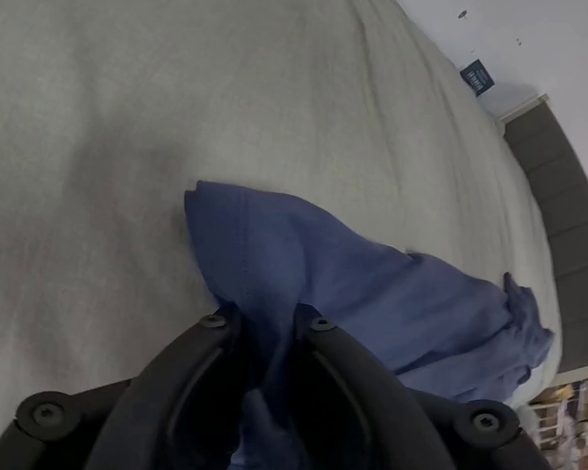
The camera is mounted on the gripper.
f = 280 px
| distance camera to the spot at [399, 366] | 17 centimeters |
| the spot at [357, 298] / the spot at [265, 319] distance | 7 centimeters |
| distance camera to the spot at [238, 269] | 11 centimeters |
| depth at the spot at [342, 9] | 28 centimeters |
